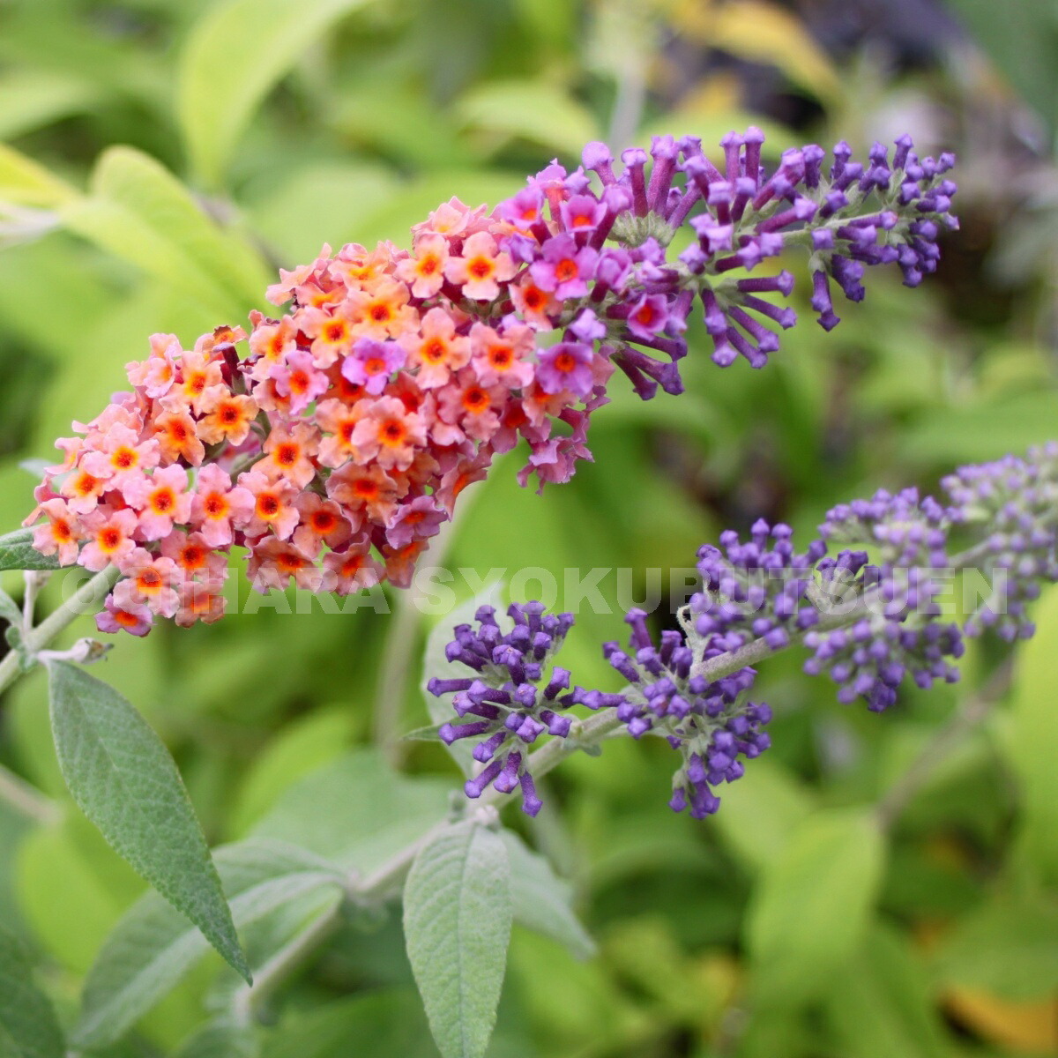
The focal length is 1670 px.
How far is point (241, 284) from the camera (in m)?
0.299
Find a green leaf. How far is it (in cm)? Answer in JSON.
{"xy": [137, 798], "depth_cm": 22.3}
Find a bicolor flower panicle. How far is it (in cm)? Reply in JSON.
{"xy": [451, 363], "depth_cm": 21.4}
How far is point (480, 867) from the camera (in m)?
0.233
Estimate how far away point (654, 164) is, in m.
0.229
